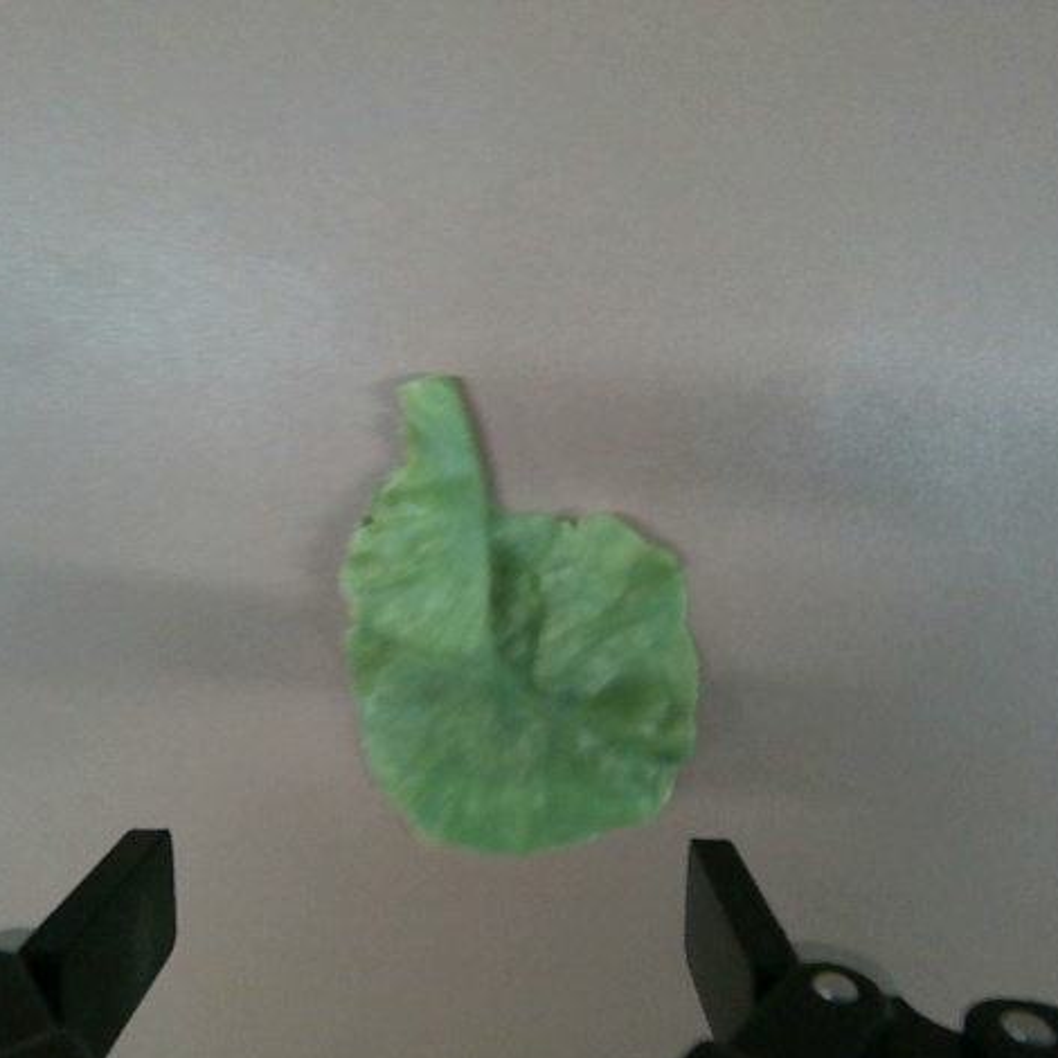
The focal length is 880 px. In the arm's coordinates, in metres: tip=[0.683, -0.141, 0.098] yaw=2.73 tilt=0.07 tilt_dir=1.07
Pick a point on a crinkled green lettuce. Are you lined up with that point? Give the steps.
Crinkled green lettuce: pixel (516, 642)
Going straight down, the gripper lands at: (454, 704)
Gap right in the picture: about 0.019 m
Gap up in the picture: about 0.018 m
Picture right, in the arm's axes = (cos(yaw), sin(yaw)) = (cos(2.73), sin(2.73)) = (-0.916, 0.400)
Picture up, in the arm's axes = (-sin(yaw), cos(yaw)) = (-0.400, -0.916)
Move = gap right * picture right + gap up * picture up = 0.019 * (-0.916, 0.400) + 0.018 * (-0.400, -0.916) = (-0.025, -0.009) m
New position = tip + move = (0.683, -0.141) + (-0.025, -0.009) = (0.658, -0.150) m
Length of the move = sqrt((-0.025)^2 + (-0.009)^2) = 0.027 m
Lined up (within 0.02 m)? 0.027 >= 0.02, so no
